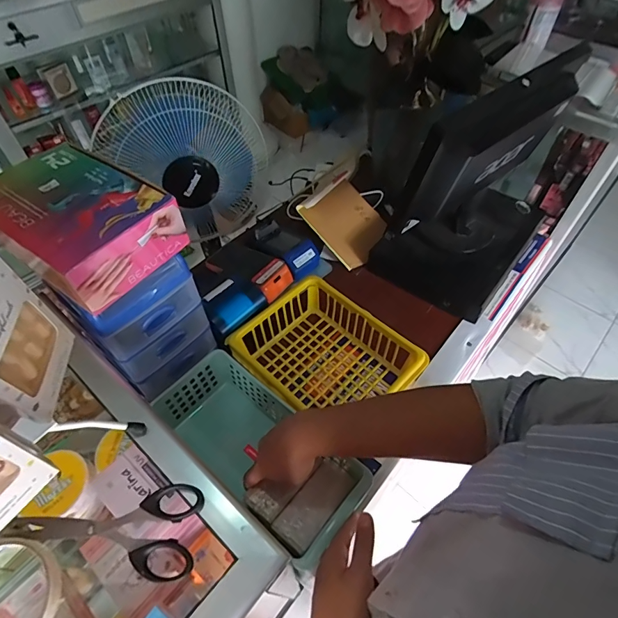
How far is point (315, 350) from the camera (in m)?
0.608
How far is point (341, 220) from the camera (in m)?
0.822
